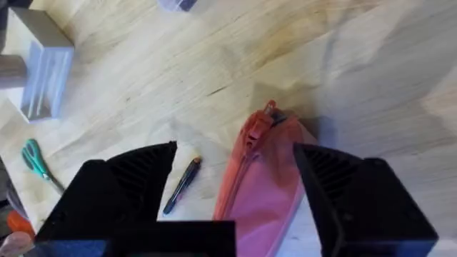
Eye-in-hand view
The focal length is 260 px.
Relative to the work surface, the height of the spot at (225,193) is 0.08m.
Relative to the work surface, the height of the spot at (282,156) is 0.05m.
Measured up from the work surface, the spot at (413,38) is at 0.00m.
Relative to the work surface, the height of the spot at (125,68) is 0.00m.
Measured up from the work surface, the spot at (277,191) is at 0.05m.
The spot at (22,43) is 0.05m above the work surface.
